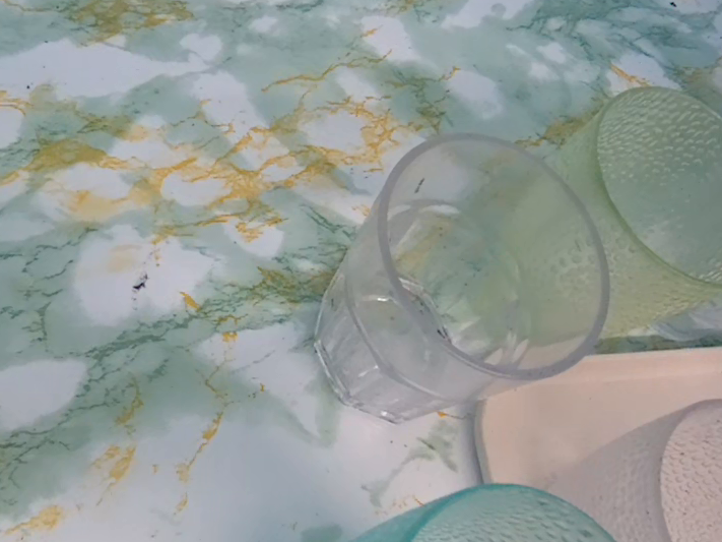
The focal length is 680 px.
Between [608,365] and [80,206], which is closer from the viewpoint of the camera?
[80,206]

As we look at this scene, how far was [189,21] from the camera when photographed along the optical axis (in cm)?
34.4

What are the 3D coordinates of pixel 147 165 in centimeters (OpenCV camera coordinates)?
(-9.7, -4.5, 30.2)

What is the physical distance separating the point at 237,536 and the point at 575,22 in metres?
0.350

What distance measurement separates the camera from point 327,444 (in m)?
0.284

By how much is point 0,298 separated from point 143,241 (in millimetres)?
64

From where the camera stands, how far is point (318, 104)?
355mm

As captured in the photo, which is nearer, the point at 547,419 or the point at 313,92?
the point at 547,419

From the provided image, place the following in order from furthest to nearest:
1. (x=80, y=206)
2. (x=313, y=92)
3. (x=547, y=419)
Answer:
(x=313, y=92)
(x=547, y=419)
(x=80, y=206)

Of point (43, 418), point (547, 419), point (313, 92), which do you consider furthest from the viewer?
point (313, 92)

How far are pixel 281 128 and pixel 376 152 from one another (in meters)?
0.049

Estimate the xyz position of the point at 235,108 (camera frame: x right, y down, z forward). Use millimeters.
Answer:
(-63, -73, 334)

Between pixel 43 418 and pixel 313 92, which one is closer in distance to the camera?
pixel 43 418

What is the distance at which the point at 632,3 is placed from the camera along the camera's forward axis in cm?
48.5

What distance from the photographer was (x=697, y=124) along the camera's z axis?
0.958 ft

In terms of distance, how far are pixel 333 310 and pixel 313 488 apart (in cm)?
6.8

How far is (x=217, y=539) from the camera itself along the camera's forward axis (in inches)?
9.83

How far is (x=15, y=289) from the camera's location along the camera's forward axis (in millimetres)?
255

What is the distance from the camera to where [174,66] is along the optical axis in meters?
0.329

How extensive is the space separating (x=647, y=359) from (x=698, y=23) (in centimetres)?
24.5

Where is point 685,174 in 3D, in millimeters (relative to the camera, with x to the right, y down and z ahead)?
(111, -30, 278)

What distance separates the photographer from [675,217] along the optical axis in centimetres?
26.6
